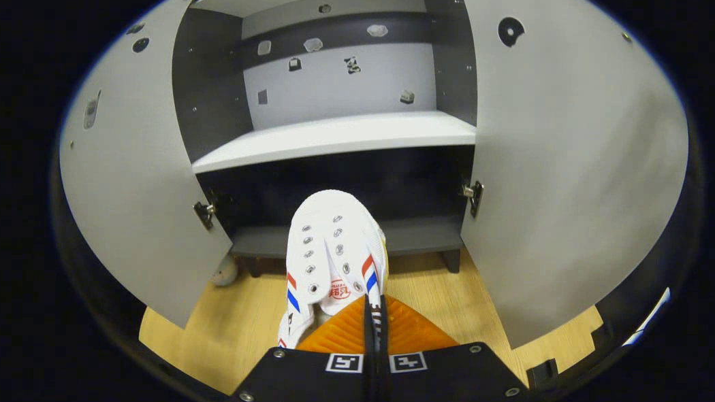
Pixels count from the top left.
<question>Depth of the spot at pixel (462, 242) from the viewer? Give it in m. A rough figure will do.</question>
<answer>Approx. 0.35 m</answer>
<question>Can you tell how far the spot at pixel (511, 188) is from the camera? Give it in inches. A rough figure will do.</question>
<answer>Approx. 8 in</answer>
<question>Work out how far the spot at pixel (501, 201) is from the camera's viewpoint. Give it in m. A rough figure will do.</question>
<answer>Approx. 0.23 m</answer>
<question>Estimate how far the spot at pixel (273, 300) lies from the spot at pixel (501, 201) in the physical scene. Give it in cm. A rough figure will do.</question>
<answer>Approx. 48 cm</answer>
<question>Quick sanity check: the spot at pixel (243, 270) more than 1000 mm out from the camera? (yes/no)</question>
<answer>No</answer>
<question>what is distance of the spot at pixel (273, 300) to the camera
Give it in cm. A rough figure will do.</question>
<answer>Approx. 41 cm</answer>
